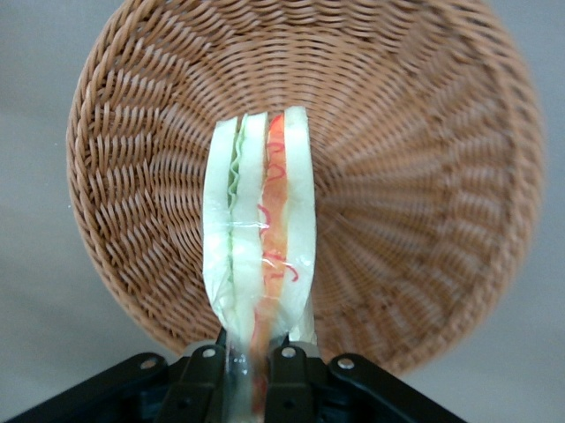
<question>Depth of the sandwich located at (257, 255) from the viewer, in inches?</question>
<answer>The camera is 5.3 in from the sandwich located at (257, 255).</answer>
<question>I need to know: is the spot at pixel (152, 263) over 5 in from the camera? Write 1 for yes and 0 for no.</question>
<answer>1</answer>
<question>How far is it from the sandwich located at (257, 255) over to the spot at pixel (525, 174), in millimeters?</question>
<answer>It comes to 158 mm.</answer>
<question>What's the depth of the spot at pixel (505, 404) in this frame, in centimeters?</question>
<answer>That's 29.6 cm.</answer>
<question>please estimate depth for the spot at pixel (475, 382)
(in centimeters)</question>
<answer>29.4 cm, roughly.</answer>
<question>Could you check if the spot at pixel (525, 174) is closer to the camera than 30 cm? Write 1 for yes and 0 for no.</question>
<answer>1</answer>
